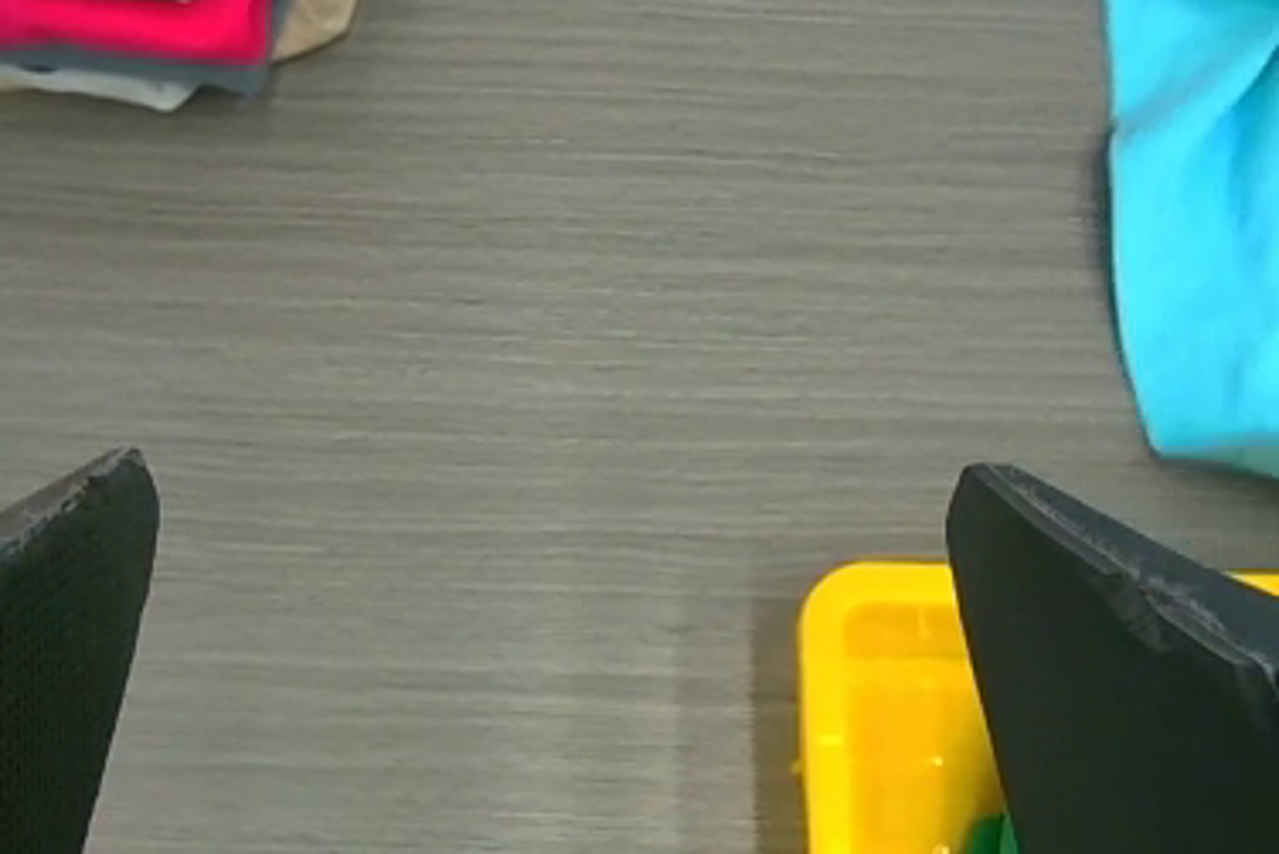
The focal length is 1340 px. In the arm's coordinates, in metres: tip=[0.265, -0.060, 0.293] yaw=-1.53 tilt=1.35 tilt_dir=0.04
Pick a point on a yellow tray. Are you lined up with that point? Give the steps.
Yellow tray: at (899, 763)
Spot straight below the gripper: (554, 816)
Gap right in the picture ≈ 0.105 m
Gap up in the picture ≈ 0.015 m
Picture right, in the arm's axes = (cos(yaw), sin(yaw)) = (cos(-1.53), sin(-1.53)) = (0.041, -0.999)
Picture up, in the arm's axes = (-sin(yaw), cos(yaw)) = (0.999, 0.041)
Move = gap right * picture right + gap up * picture up = 0.105 * (0.041, -0.999) + 0.015 * (0.999, 0.041) = (0.019, -0.104) m
Target = tip + move = (0.265, -0.060) + (0.019, -0.104) = (0.284, -0.164) m
Length of the move = sqrt(0.019^2 + (-0.104)^2) = 0.106 m
Lined up (within 0.02 m)? 0.106 >= 0.02, so no
